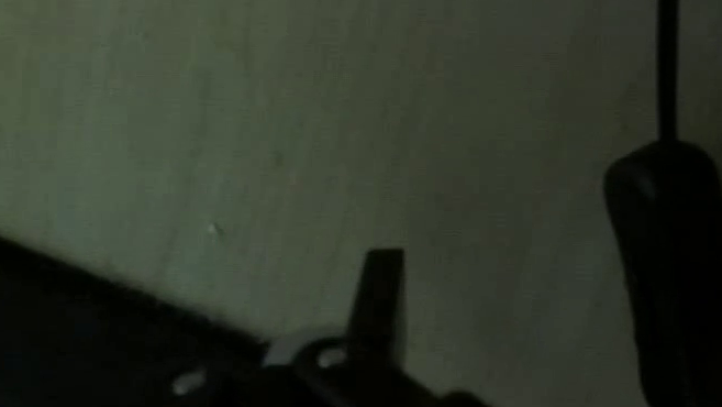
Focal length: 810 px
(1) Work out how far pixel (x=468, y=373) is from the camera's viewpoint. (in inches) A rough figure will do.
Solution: About 7 inches.
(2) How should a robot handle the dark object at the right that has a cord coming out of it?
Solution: Grip it gently by its rounded body and avoid pulling on or snagging the cord.
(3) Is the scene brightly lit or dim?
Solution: The scene is dim, with much of it in deep shadow.
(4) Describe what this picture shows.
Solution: A dimly lit, pale surface is seen from above, with part of a dark gripper at the bottom, a dark area at the lower left and a dark rounded object with a cord at the right.
